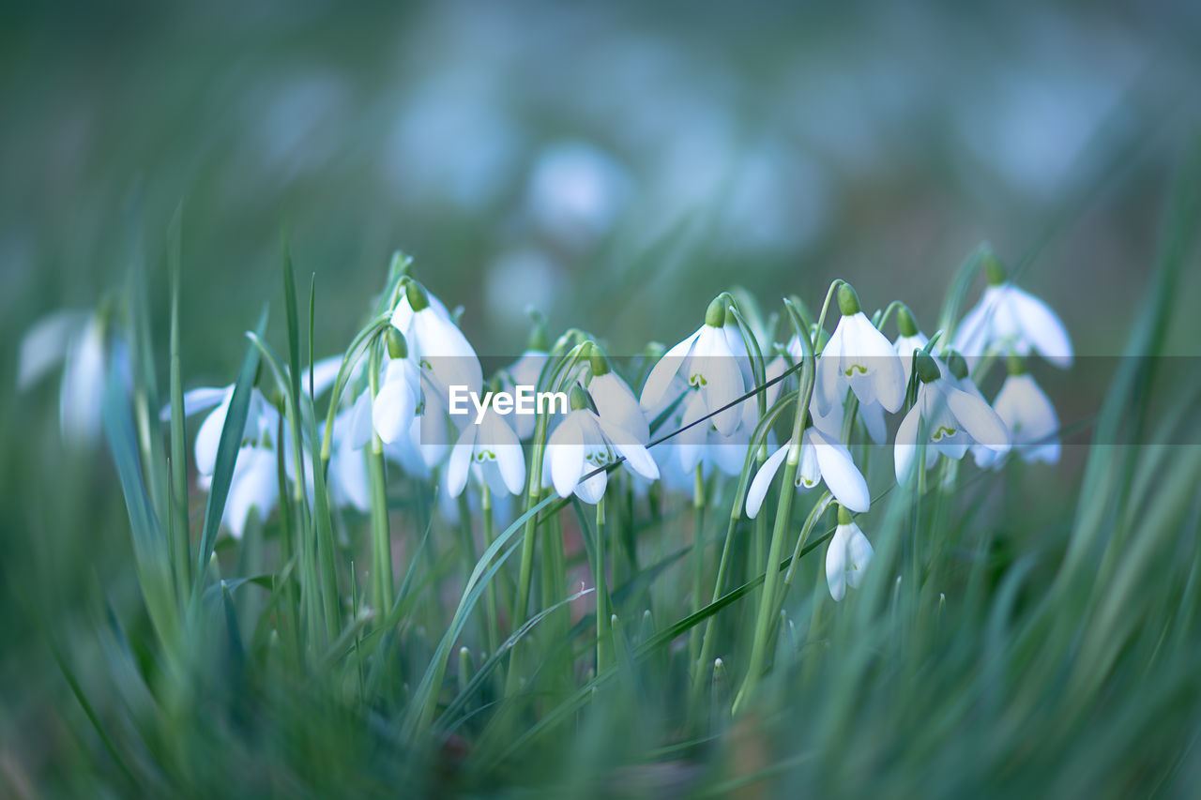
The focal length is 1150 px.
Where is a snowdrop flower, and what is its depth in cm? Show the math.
Pixel: (703, 370)
Edges: (710, 303), (713, 426)
Size in the image = √((713 − 710)² + (426 − 303)²) = 123 px
Actual size ≈ 2.7 cm
Depth = focal length × actual size ÷ size in the image = 1150 × 2.7 ÷ 123 = 25.2 cm
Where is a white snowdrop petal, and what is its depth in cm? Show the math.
Pixel: (840, 472)
Edges: (812, 428), (865, 510)
Size in the image = √((865 − 812)² + (510 − 428)²) = 98 px
Actual size ≈ 2.1 cm
Depth = focal length × actual size ÷ size in the image = 1150 × 2.1 ÷ 98 = 24.6 cm
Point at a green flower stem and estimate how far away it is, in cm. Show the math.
Pixel: (781, 510)
Edges: (737, 709), (831, 283)
Size in the image = √((831 − 737)² + (709 − 283)²) = 436 px
Actual size ≈ 9.5 cm
Depth = focal length × actual size ÷ size in the image = 1150 × 9.5 ÷ 436 = 25.1 cm
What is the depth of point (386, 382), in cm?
25.1
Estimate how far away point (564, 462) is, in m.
0.24
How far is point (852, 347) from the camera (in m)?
0.24
